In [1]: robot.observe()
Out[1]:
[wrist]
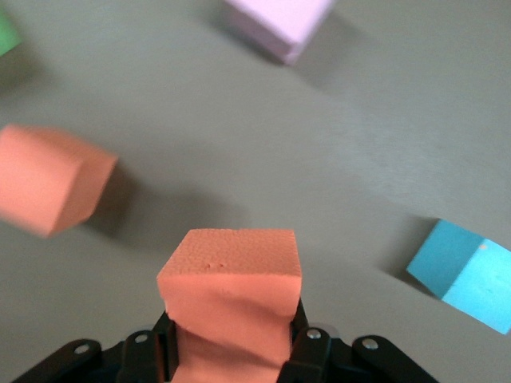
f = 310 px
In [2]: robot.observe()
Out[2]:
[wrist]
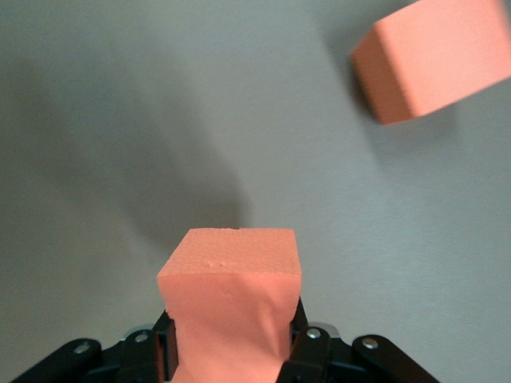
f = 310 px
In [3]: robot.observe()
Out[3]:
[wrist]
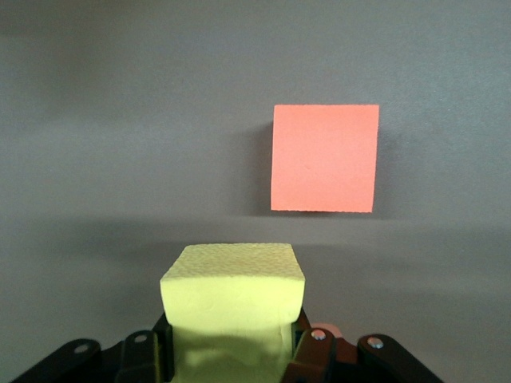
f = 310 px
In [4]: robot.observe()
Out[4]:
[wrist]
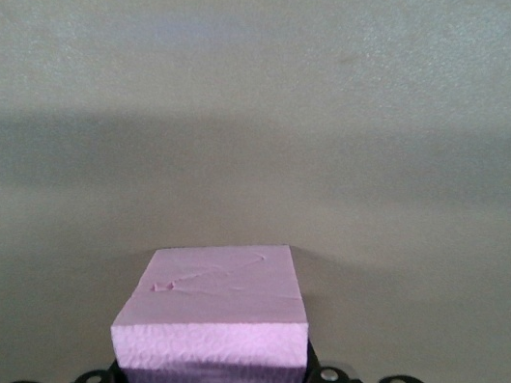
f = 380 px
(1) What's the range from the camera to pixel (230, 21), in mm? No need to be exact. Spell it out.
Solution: One hundred fifty millimetres
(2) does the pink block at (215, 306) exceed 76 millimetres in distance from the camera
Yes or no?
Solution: Yes
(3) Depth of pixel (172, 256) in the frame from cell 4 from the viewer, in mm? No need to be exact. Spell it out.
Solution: One hundred sixty-three millimetres
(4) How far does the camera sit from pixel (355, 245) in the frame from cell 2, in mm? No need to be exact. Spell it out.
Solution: Two hundred forty-seven millimetres
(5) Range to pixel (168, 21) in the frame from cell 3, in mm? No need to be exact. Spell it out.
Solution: Two hundred forty-one millimetres
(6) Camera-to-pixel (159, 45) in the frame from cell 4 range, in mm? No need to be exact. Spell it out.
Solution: One hundred fifty-two millimetres
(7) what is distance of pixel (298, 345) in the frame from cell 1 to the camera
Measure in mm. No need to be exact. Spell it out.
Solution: One hundred seven millimetres
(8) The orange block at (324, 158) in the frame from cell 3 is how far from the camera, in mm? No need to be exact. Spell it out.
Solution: One hundred eighty millimetres
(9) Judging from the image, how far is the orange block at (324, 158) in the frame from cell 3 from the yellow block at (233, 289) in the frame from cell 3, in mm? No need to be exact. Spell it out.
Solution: Ninety-seven millimetres
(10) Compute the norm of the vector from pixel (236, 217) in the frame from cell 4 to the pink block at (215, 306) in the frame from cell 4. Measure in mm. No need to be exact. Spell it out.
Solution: Fifty-six millimetres
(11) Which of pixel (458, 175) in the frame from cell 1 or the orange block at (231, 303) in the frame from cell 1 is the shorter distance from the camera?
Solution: The orange block at (231, 303) in the frame from cell 1
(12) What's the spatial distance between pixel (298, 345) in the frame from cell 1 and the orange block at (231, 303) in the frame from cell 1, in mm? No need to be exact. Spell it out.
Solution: Thirty-one millimetres
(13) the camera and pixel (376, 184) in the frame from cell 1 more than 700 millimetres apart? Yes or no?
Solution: No
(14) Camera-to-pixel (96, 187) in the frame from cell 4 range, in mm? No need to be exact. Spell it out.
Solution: One hundred sixty-seven millimetres
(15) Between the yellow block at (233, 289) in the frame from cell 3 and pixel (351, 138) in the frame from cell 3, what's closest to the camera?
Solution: The yellow block at (233, 289) in the frame from cell 3
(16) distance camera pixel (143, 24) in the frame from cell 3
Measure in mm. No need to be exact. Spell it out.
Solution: Two hundred forty-three millimetres
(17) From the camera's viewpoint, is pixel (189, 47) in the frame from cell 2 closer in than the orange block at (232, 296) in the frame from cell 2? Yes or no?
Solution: No
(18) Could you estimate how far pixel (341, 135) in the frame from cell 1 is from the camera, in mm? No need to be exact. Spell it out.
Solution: Two hundred seventy-seven millimetres
